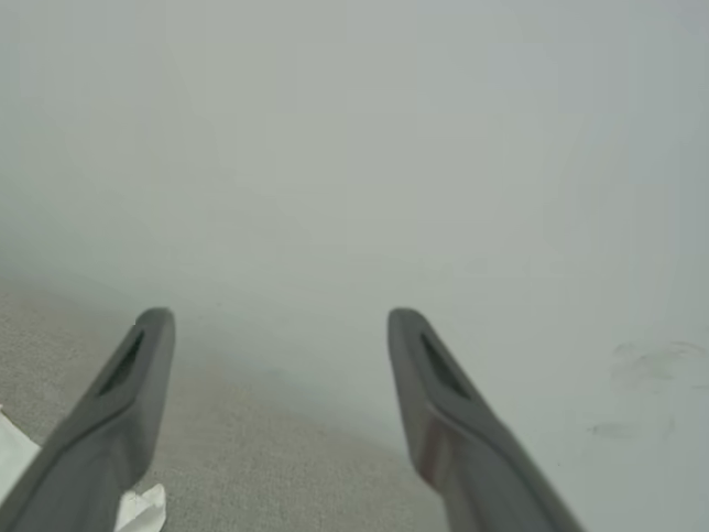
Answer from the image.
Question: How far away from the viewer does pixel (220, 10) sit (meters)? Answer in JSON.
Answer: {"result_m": 0.440}

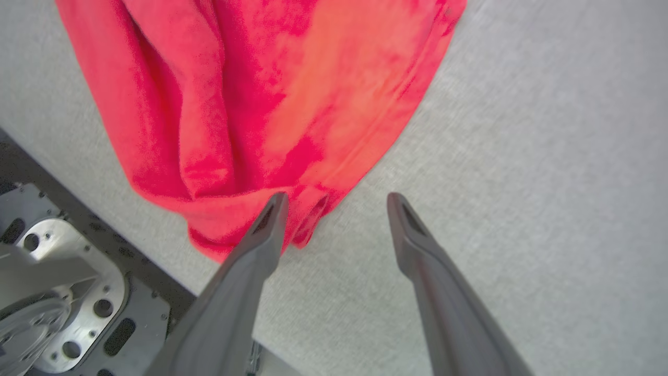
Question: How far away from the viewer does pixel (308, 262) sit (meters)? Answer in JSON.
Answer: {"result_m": 0.168}

